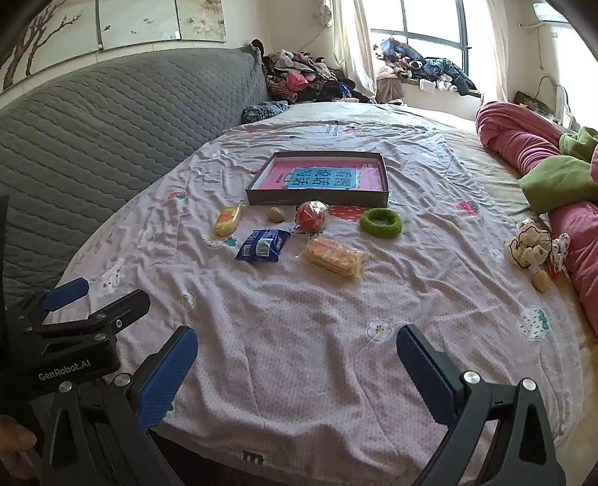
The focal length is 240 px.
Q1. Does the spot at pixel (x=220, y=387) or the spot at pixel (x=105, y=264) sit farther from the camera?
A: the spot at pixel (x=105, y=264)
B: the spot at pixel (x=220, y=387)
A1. A: the spot at pixel (x=105, y=264)

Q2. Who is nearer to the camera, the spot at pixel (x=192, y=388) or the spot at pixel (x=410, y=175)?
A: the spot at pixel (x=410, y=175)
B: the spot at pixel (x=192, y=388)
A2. B: the spot at pixel (x=192, y=388)

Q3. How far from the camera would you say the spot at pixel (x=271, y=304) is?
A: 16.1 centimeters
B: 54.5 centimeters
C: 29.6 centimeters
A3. C: 29.6 centimeters

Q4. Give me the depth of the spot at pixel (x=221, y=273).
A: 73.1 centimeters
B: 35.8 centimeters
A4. B: 35.8 centimeters

